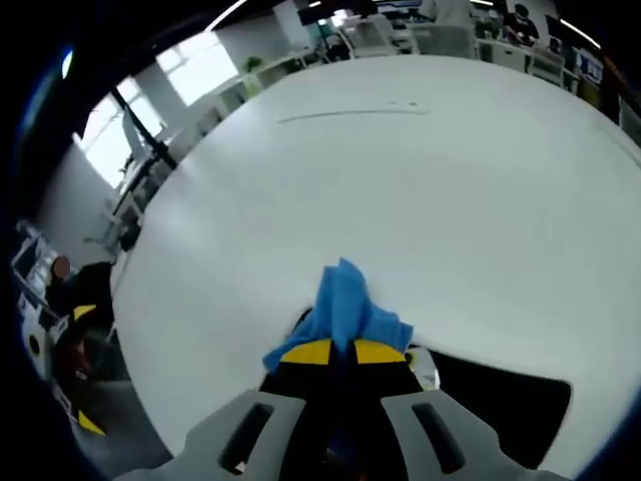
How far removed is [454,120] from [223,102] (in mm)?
4843

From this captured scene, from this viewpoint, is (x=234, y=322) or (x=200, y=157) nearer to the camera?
(x=234, y=322)

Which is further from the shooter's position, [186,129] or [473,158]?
[186,129]

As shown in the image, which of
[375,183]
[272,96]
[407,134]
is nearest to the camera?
[375,183]

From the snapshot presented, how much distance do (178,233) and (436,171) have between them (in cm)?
38.2

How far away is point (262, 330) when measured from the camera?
0.157 m

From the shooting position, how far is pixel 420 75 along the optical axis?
13.83 inches

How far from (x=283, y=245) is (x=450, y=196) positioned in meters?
0.160

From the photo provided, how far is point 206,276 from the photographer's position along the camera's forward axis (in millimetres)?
212

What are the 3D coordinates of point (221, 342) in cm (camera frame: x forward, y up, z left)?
(16.2, -8.9, 10.1)

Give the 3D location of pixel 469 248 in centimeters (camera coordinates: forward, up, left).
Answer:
(13.7, -0.2, -10.5)

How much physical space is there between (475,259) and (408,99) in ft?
1.004

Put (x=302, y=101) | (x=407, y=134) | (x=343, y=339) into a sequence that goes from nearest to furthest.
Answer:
(x=343, y=339), (x=407, y=134), (x=302, y=101)

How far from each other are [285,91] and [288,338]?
2.368 ft

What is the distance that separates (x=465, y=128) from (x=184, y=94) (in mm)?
5367

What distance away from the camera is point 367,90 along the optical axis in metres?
0.352

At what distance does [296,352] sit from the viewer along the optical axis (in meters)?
0.090

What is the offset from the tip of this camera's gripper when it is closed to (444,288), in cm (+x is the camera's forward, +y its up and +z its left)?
(0.3, 2.6, -6.7)

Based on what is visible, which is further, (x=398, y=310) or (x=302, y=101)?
(x=302, y=101)

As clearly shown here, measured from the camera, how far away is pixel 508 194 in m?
0.144

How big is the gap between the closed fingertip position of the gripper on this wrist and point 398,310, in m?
0.037

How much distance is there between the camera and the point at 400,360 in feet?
0.263

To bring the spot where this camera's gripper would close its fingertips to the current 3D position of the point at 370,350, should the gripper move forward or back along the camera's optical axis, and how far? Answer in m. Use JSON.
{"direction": "back", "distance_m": 0.037}

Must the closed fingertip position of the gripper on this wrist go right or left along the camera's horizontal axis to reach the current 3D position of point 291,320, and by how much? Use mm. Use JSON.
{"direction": "left", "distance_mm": 41}

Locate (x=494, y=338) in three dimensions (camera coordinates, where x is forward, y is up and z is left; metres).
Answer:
(0.099, -0.061, -0.108)

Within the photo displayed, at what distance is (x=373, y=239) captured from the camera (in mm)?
168

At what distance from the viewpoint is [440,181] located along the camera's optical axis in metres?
0.176
